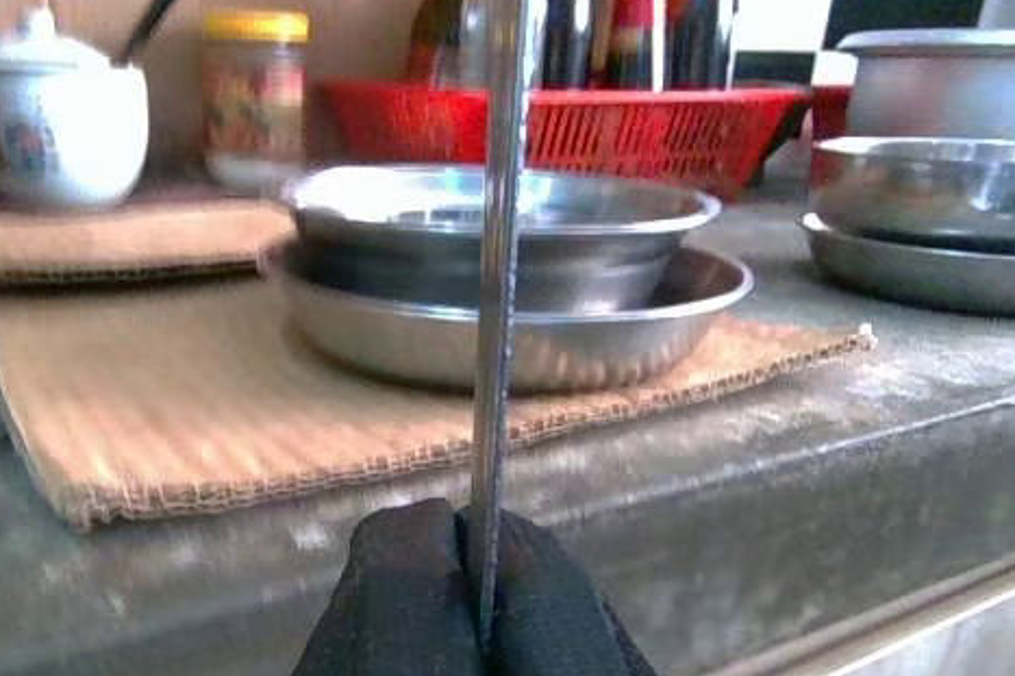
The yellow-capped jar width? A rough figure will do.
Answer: 7 cm
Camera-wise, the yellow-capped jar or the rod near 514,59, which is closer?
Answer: the rod
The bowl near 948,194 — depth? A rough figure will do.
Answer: 39 cm
